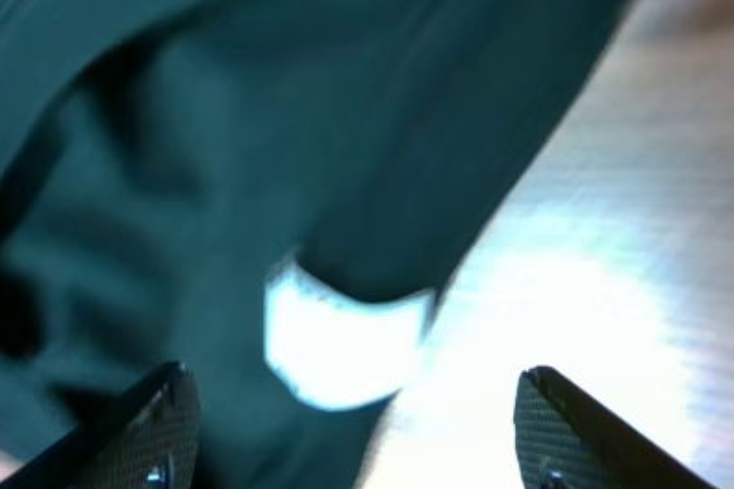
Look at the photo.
- Starting from the current fingertip position, how should the arm move in the gripper frame to reach the black garment at column 204, row 58? A rough figure will do.
- 2 inches left, then 1 inch up, then 4 inches forward
